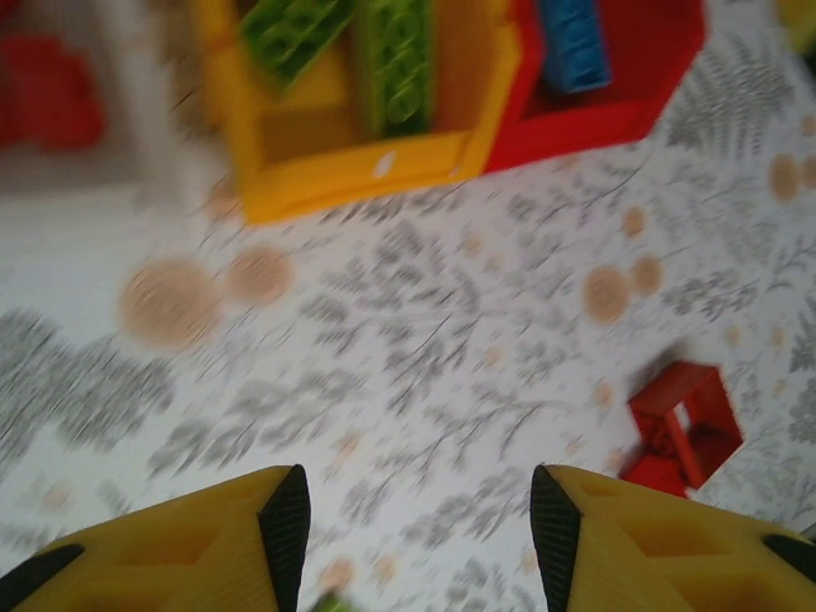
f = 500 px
Any idea how wide the red lego seen at (x=701, y=421) is, in m? Reply in plain English.

Around 0.066 m, I'd say.

Work out how far the red lego seen at (x=701, y=421) is from the camera's viewpoint. I need it in m. Reply in plain English.

About 0.365 m.

How far away from the viewer does the blue lego seen at (x=576, y=66) sit, in m? Reply in plain English.

Around 0.283 m.

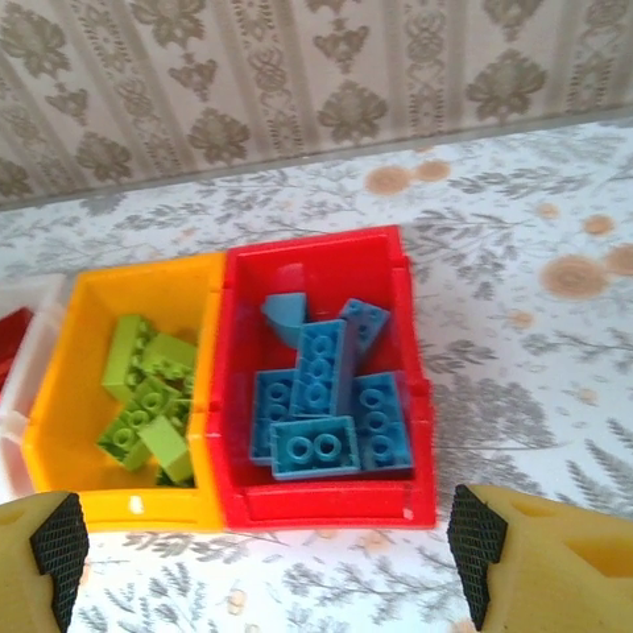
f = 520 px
Any idea how wide the red container seen at (x=355, y=264) is, in m? Reply in plain English.

Around 0.119 m, I'd say.

Work out how far the blue lego seen at (x=307, y=447) is from the camera's viewpoint. I need it in m. Reply in plain English.

About 0.306 m.

How far away from the viewer does the lime green brick seen at (x=123, y=375) sit, in m? Reply in plain English.

Around 0.382 m.

